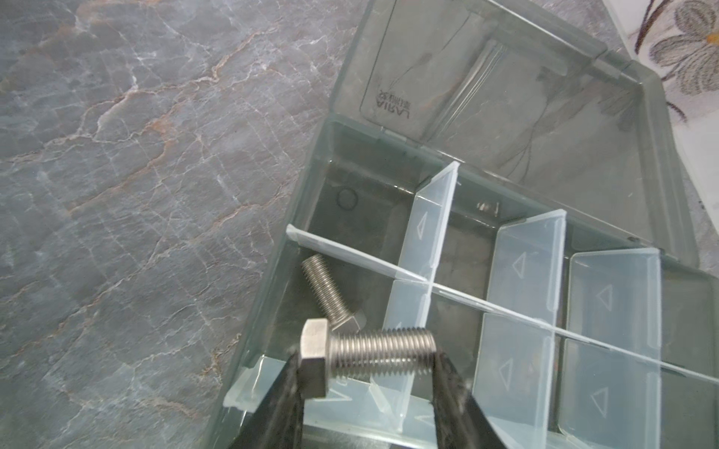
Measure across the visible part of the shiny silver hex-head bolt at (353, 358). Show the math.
Real size ~ 4.6 cm
Edges: (299, 358), (433, 358)
Apparent size = 433 - 299 = 134 px
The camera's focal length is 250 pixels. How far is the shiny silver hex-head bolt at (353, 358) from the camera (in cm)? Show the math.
Depth = focal length * real size / apparent size = 250 * 4.6 / 134 = 8.6 cm
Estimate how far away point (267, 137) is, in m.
0.175
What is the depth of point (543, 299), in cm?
14.0
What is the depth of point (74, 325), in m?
0.135
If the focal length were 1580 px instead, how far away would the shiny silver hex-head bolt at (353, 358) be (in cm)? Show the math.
Depth = focal length * real size / apparent size = 1580 * 4.6 / 134 = 54.2 cm
